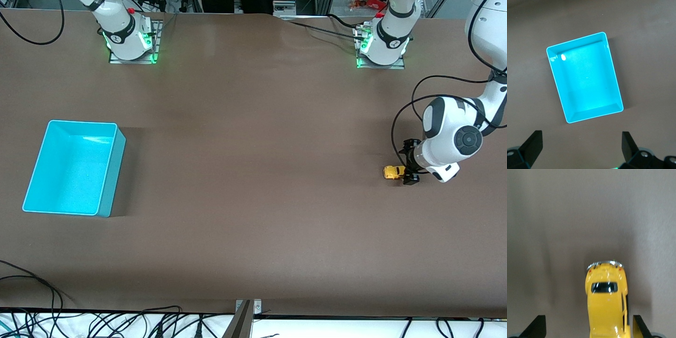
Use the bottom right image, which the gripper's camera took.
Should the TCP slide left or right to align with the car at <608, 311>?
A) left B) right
B) right

